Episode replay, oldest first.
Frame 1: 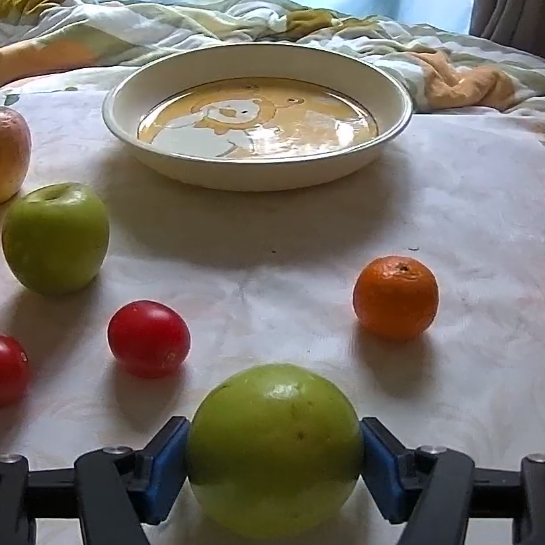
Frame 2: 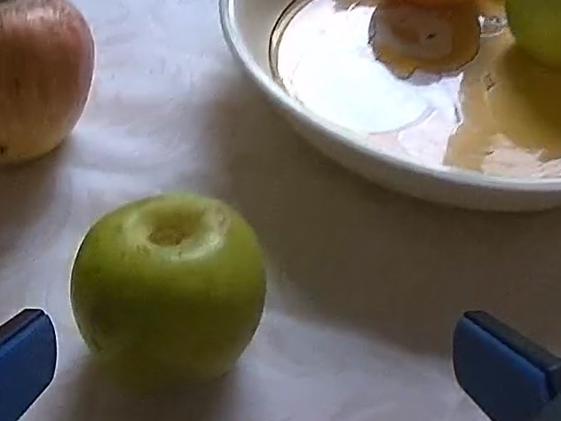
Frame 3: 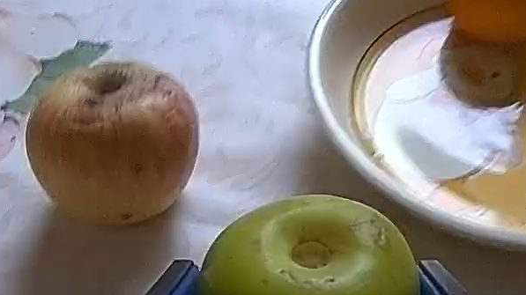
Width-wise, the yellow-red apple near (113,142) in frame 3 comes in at 3 in.
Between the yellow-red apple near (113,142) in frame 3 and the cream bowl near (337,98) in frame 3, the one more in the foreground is the yellow-red apple.
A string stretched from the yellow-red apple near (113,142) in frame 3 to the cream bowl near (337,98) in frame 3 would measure 4 in.
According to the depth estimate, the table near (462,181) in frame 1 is 11 in from the camera.
